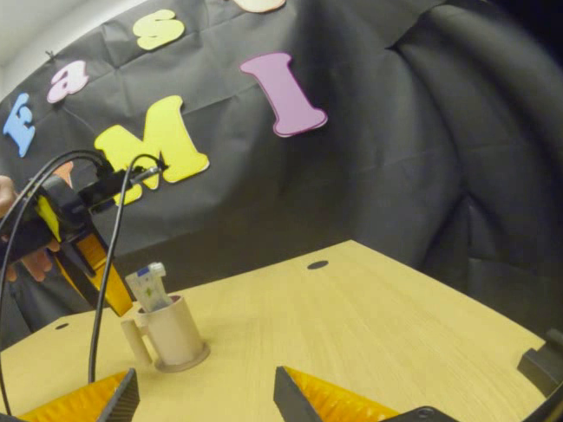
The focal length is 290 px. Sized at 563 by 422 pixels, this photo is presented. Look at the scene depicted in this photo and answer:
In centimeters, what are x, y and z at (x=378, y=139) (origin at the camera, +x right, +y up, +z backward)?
(27.7, 22.4, -71.6)

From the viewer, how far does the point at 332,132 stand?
2.370 feet

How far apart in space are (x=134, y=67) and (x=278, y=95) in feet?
1.862

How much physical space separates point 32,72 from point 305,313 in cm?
174.0

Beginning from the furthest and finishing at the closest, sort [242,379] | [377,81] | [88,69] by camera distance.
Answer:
1. [88,69]
2. [377,81]
3. [242,379]

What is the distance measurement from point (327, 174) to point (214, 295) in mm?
456

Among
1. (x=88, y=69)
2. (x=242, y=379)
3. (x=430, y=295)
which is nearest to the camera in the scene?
(x=242, y=379)

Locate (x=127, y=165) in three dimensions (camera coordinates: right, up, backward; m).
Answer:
(-0.469, 0.180, -0.766)

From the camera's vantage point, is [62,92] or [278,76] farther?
[62,92]

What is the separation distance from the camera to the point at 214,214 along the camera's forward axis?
2.448 ft

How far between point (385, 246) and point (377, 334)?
48.4cm

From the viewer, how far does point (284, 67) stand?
2.344 feet

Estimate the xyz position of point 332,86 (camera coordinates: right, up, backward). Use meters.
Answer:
(0.168, 0.402, -0.714)

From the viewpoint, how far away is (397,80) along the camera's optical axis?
69.2 cm

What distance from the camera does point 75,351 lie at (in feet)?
1.309

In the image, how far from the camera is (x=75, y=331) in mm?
548

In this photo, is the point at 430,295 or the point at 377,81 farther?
the point at 377,81

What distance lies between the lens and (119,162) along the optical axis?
0.772 meters

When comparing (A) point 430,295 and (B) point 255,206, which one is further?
(B) point 255,206

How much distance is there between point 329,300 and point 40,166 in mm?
1170

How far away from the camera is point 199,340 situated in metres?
0.341

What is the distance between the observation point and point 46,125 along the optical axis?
817 mm

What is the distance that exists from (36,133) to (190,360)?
4.075ft
